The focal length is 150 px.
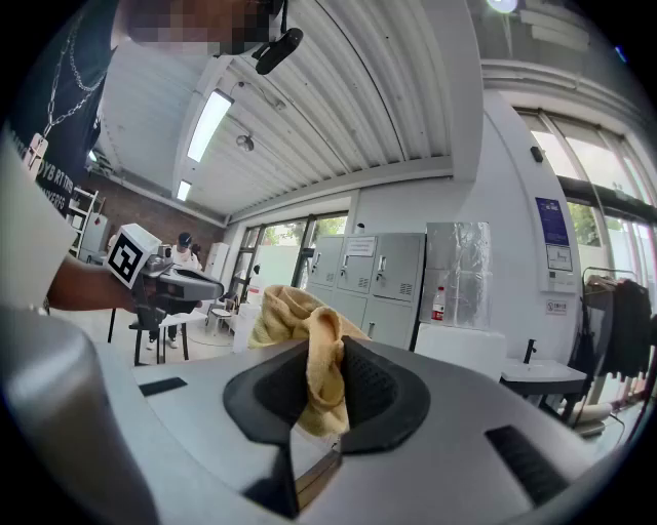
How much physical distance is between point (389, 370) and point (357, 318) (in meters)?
1.032

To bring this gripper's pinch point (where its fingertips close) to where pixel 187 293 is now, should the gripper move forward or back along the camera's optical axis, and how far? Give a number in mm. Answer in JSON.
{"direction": "forward", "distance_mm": 88}

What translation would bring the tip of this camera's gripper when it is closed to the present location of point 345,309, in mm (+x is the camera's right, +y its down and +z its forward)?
(116, 299, 992)

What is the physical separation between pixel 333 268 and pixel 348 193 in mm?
1251

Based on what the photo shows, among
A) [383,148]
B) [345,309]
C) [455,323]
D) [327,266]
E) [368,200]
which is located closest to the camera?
[455,323]

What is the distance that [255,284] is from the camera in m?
2.316

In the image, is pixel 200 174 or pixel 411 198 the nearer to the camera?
pixel 411 198

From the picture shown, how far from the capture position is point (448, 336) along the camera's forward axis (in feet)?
2.115

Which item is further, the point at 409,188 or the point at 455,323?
the point at 409,188

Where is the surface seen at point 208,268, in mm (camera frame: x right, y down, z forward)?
(-3629, 216, 3943)

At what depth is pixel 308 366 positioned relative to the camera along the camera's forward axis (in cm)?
9.0

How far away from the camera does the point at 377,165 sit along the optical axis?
5.671 ft

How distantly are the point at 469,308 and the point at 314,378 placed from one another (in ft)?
3.450

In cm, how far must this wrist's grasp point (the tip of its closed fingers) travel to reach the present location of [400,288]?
93.5

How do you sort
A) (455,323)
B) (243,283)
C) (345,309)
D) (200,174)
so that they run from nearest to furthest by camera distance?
(455,323) → (345,309) → (200,174) → (243,283)

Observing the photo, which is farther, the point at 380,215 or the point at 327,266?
the point at 380,215

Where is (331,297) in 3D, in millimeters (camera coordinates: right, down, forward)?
(4, 291, 1196)

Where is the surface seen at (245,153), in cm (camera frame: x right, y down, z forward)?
(-122.7, -156.5, 182.1)

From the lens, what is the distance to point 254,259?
3.662 m

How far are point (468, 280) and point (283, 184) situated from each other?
9.293 ft

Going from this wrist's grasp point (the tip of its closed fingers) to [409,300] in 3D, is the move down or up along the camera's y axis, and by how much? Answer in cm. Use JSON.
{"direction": "down", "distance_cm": 19.1}

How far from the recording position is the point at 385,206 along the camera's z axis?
1648 mm

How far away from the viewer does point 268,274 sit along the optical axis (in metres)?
3.165

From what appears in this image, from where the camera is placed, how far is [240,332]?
2.125m

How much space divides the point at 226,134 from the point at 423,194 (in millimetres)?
2528

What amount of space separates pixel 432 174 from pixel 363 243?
1162 mm

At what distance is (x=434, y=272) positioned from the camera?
0.888 metres
